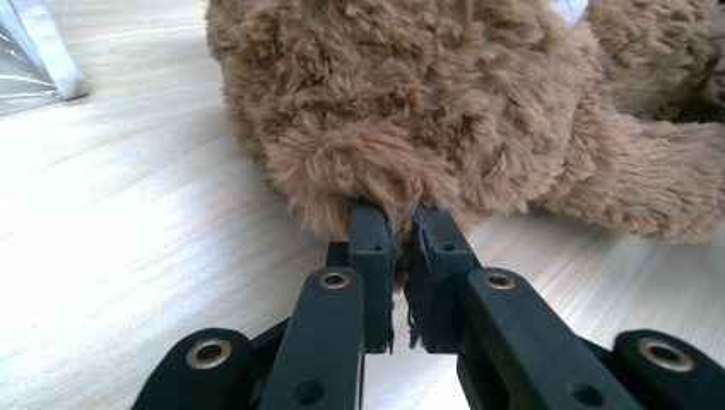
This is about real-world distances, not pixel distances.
- Calculate the distance from the spot at (640, 325) to the spot at (168, 262). No need to be exact. Use a full sentence.
- A string stretched from the spot at (640, 325) to the spot at (168, 262) would measure 223 millimetres.
- What depth does the camera see the spot at (19, 241) at? No need to be exact. Use a full sentence.
- From the lens, the spot at (19, 241) is about 119 millimetres away.
- Does the camera see the spot at (640, 325) at a greater distance than the spot at (421, 265)? True or false?
- true
